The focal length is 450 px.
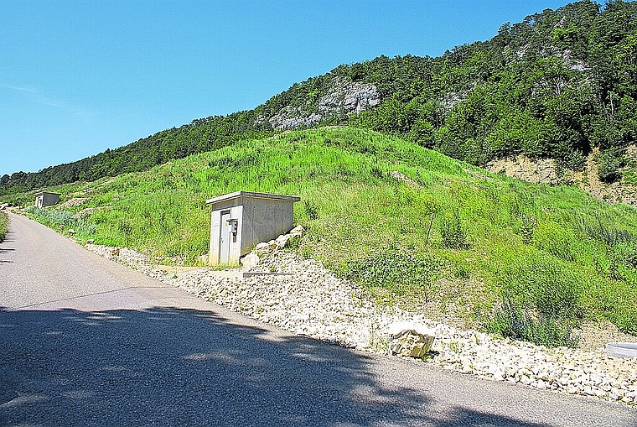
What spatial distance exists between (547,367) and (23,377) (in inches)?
177

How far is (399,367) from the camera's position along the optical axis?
168 inches

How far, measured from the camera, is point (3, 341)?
418 centimetres

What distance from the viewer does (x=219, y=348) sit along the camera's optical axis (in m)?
4.39

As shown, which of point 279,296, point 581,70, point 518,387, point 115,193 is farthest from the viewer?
point 581,70

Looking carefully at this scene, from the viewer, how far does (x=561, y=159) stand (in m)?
26.9

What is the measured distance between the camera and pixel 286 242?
33.1 ft

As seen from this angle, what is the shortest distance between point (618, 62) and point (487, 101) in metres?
9.25

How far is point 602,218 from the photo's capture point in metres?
14.2

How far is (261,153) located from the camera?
24.3 m

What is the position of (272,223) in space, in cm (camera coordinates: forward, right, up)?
(1046, -105, -23)

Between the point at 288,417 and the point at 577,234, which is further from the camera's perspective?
the point at 577,234

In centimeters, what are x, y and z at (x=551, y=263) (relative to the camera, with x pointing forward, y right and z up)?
(824, 423, -91)

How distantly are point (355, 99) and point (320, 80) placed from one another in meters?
9.14

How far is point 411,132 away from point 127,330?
36266mm

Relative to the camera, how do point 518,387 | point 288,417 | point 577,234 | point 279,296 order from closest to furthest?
point 288,417, point 518,387, point 279,296, point 577,234

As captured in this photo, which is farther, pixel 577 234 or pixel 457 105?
pixel 457 105

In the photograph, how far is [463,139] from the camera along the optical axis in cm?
3466

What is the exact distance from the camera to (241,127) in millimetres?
49875

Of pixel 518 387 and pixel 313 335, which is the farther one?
pixel 313 335

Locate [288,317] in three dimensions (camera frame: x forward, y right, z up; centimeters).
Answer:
(600, -39, -137)

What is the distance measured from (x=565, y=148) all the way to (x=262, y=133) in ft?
66.3

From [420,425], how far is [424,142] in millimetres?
35336
